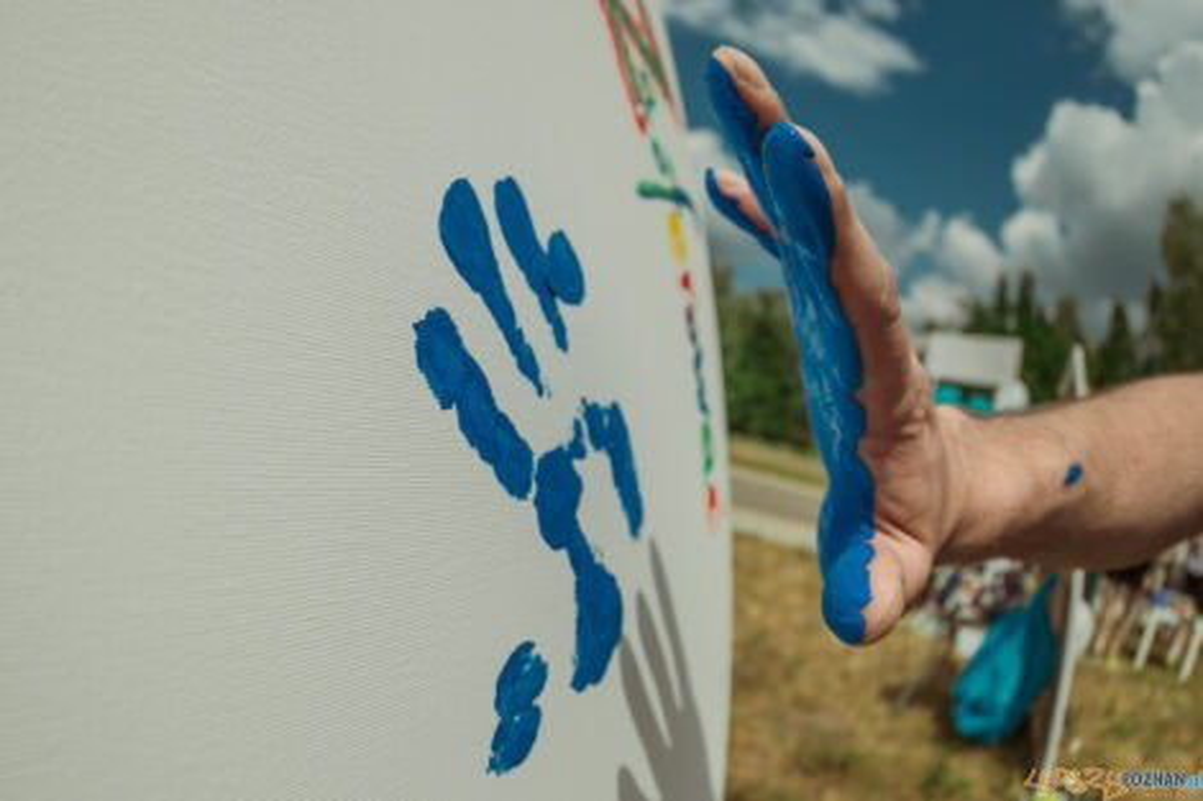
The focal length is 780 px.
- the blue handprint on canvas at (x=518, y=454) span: 7.1 inches
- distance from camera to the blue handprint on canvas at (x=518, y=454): 9.7 inches
